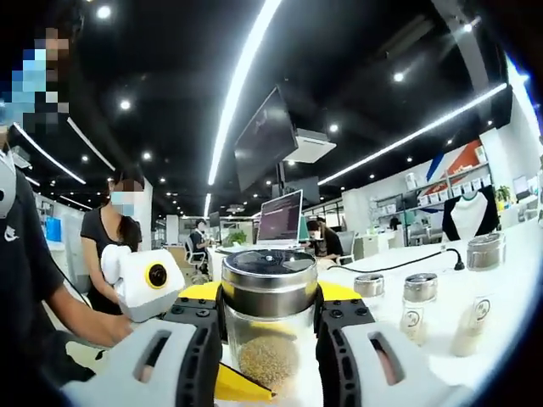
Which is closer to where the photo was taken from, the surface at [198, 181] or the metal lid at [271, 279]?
The metal lid at [271, 279].
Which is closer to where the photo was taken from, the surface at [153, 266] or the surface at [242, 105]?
The surface at [153, 266].
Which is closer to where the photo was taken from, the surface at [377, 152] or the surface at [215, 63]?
The surface at [215, 63].
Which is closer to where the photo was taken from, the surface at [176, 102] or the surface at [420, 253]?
The surface at [420, 253].
